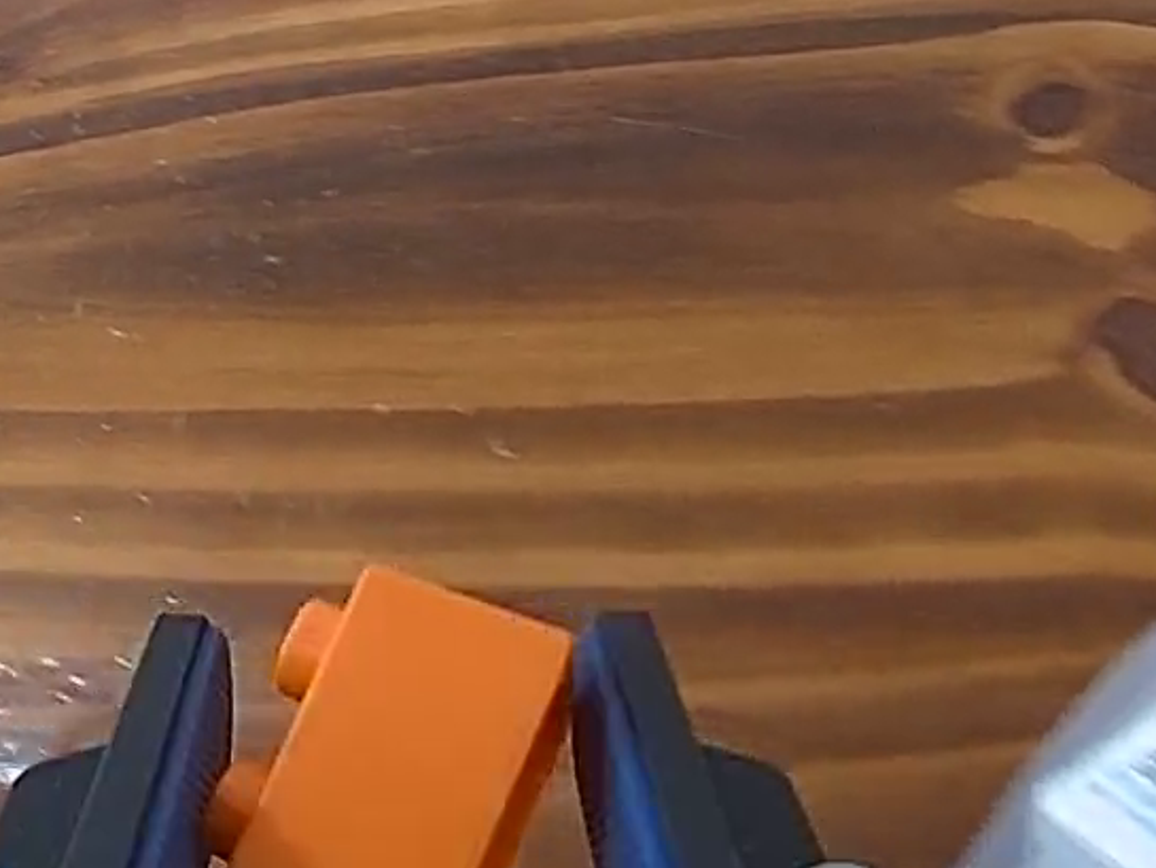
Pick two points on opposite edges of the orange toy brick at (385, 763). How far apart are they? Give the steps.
Physical size ≈ 2.2 cm
Edge pixels: (289, 722), (528, 826)
Size in the image = √((528 - 289)² + (826 - 722)²) = 261 px
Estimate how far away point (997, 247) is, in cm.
23.8
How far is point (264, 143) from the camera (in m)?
0.30
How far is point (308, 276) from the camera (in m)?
0.28
